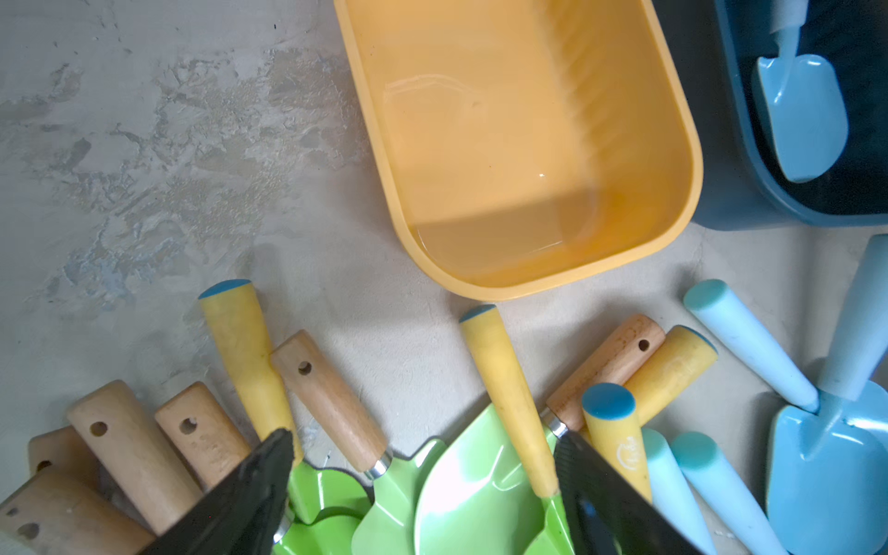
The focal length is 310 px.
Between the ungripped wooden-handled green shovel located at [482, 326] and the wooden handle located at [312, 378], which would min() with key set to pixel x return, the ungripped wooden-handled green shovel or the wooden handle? the wooden handle
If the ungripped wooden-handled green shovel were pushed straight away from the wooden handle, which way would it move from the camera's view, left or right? right
